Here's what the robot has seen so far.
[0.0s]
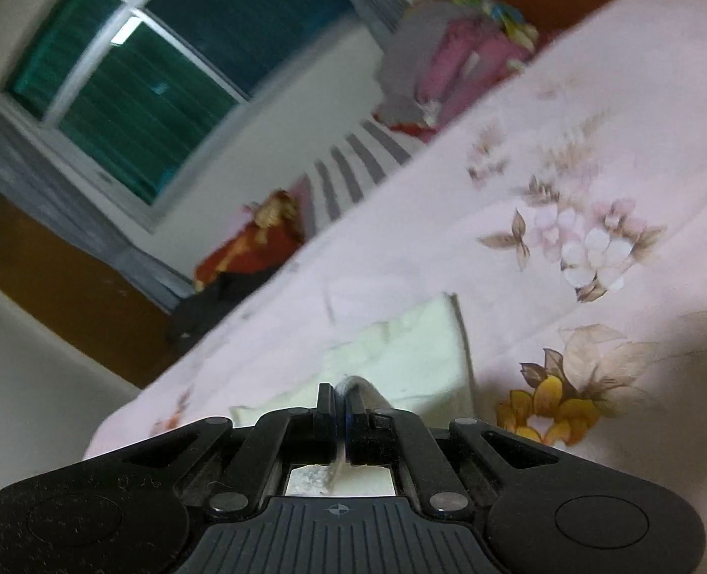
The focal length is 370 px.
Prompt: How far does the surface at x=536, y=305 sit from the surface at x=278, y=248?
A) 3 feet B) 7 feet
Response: A)

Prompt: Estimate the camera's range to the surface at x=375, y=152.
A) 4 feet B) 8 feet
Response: A)

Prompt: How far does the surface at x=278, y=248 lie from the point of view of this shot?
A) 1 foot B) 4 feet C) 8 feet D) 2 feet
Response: B)

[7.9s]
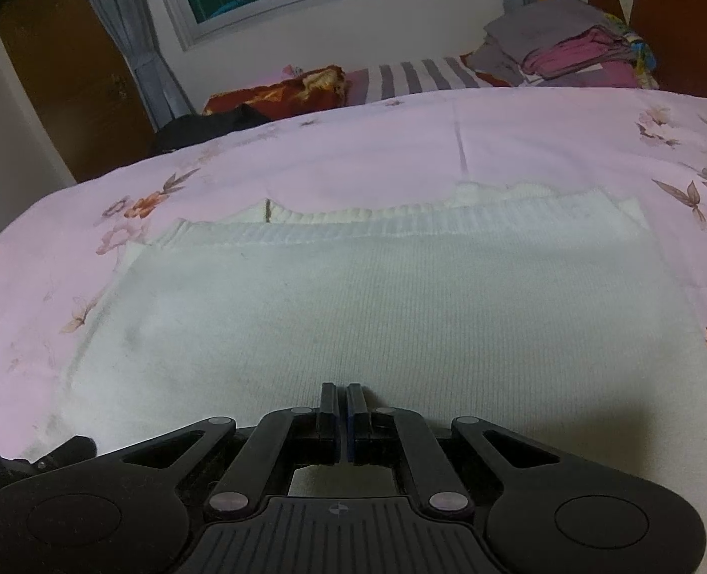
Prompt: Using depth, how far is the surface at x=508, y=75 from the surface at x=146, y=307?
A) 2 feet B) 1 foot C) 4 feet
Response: C)

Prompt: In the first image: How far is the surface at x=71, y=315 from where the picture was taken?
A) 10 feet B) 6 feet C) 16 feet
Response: B)

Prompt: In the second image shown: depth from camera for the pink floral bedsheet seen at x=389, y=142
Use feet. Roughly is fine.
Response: 1 foot

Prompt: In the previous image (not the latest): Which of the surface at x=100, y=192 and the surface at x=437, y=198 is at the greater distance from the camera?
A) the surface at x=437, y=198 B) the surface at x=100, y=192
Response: B)

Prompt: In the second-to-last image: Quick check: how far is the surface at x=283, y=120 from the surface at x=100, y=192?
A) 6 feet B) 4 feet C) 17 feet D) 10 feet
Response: B)

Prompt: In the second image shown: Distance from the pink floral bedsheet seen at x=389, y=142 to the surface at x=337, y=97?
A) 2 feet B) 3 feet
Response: B)

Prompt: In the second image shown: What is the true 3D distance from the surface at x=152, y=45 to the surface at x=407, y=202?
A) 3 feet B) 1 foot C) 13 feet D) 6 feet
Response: D)

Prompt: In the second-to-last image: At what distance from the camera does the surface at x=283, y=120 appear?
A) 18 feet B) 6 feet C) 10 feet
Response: B)

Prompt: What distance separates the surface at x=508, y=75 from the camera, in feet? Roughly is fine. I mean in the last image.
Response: 4 feet

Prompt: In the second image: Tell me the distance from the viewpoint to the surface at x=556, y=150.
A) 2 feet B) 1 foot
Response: B)

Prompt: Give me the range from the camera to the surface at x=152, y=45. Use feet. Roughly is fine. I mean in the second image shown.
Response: 4 feet

